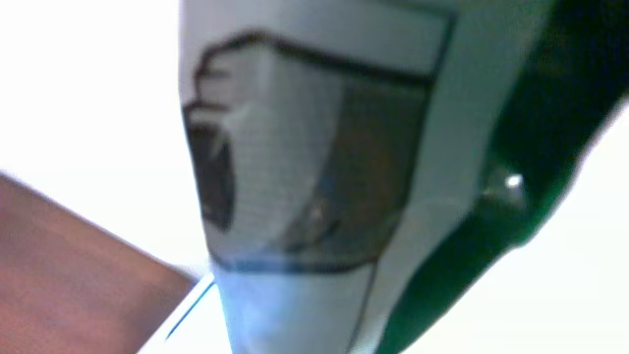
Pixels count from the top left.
Of pixel (x=189, y=280) and pixel (x=23, y=309), the camera is farther from pixel (x=189, y=280).
The vector from pixel (x=130, y=255) to pixel (x=85, y=89) has a length of 20.0cm.
The straight-line distance between pixel (x=23, y=309) and pixel (x=175, y=263) is 13.9cm.
Looking through the camera, pixel (x=130, y=255) is about 38.1cm away.
